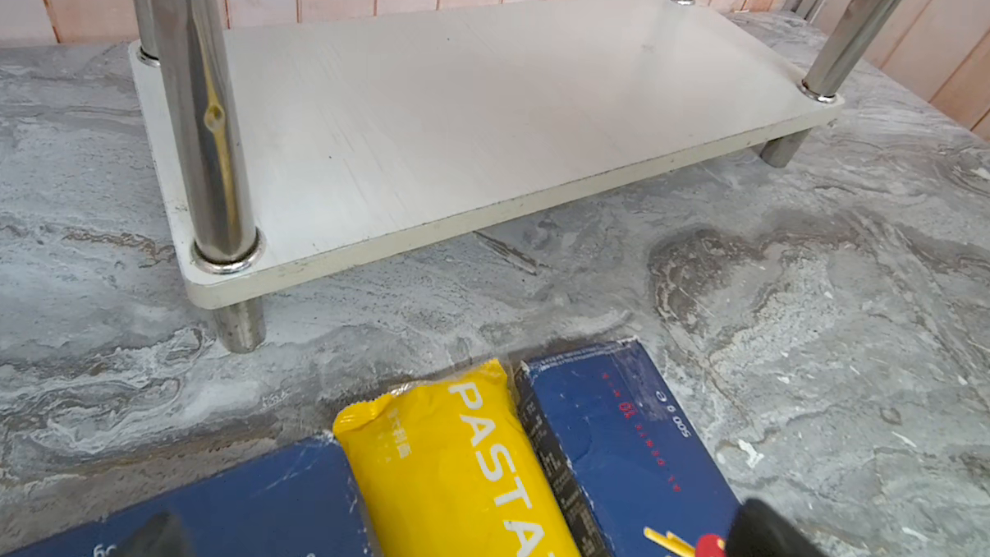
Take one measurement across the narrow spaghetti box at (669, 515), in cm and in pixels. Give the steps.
True size: about 6.9 cm
Edge pixels: (584, 556), (729, 488)
Size in the image = sqrt((729 - 584)^2 + (556 - 488)^2) = 160 px
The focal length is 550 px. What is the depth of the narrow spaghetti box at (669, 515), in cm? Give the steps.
Distance = focal length * true size / size in the image = 550 * 6.9 / 160 = 23.7 cm
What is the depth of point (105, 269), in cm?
30.6
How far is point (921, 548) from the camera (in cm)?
27.4
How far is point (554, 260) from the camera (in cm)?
36.6
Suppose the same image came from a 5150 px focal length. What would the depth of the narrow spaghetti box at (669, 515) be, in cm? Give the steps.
Distance = focal length * true size / size in the image = 5150 * 6.9 / 160 = 222.1 cm
